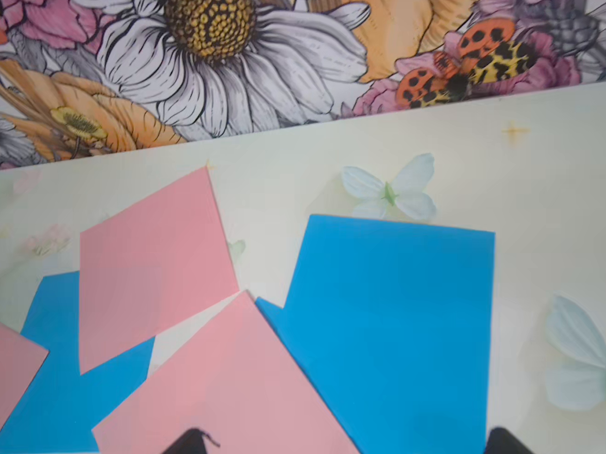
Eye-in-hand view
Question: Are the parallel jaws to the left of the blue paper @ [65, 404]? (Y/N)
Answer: N

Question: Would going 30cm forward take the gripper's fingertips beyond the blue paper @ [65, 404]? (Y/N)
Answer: Y

